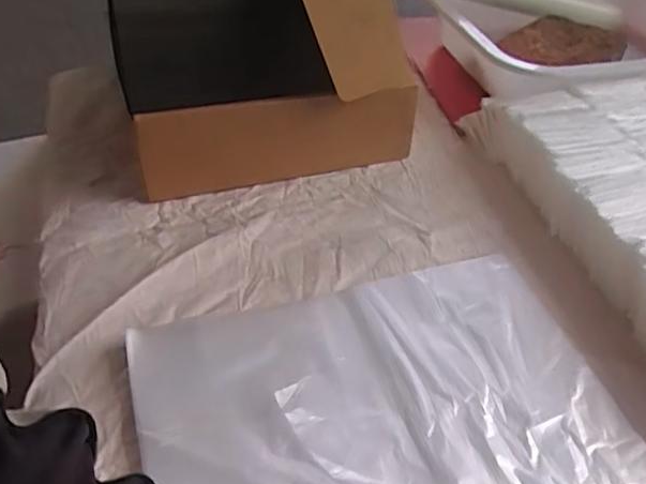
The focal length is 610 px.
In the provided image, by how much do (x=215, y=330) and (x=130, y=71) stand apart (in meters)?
0.448

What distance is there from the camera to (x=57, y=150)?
690 millimetres

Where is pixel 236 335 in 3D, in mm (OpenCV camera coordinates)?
(-62, 67, 443)

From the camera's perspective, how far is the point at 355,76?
523 millimetres

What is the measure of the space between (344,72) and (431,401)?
10.99 inches

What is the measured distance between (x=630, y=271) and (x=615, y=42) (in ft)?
1.339

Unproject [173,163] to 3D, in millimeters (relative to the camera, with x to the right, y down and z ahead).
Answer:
(-136, -72, 569)

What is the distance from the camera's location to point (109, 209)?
0.546 metres

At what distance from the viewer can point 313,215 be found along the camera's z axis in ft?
1.767

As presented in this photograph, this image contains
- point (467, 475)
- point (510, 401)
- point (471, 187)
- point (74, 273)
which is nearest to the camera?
point (467, 475)

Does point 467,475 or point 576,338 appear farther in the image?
point 576,338

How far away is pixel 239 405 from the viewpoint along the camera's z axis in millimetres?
398

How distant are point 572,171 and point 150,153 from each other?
371mm

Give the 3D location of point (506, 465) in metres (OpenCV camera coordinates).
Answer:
(0.115, 0.140, 0.375)

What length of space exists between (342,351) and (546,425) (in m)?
0.146

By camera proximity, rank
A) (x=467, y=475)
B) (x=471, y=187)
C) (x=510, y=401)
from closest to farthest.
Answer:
(x=467, y=475)
(x=510, y=401)
(x=471, y=187)

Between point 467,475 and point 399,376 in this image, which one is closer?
point 467,475

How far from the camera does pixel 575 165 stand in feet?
1.707

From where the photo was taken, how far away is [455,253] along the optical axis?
51.1 cm

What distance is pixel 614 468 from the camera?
37.3 cm

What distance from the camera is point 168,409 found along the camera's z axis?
0.395 metres

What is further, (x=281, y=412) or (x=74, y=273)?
(x=74, y=273)

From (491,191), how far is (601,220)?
120mm
